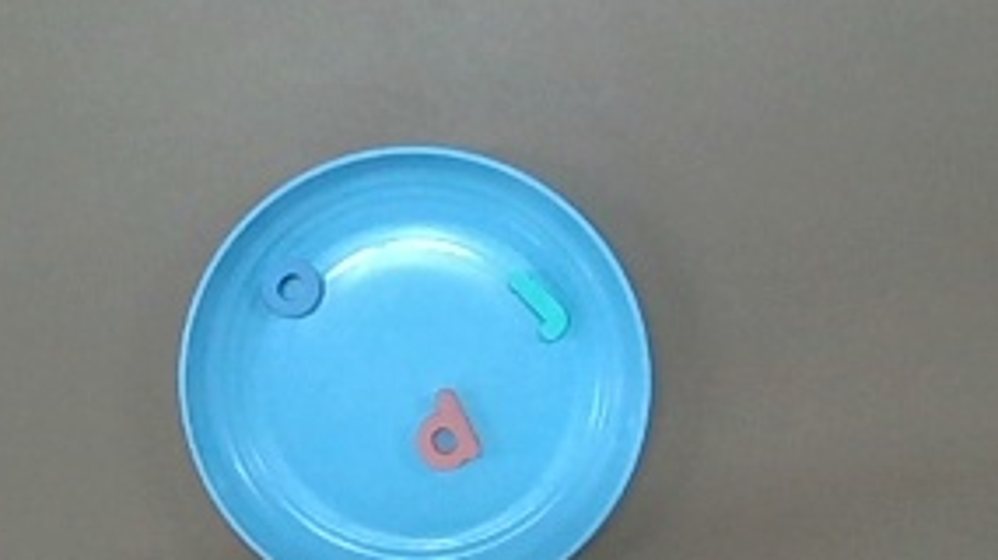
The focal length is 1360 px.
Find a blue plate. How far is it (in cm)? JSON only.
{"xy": [411, 341], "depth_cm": 58.6}
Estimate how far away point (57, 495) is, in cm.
60.2
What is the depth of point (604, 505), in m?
0.573
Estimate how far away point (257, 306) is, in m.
0.581
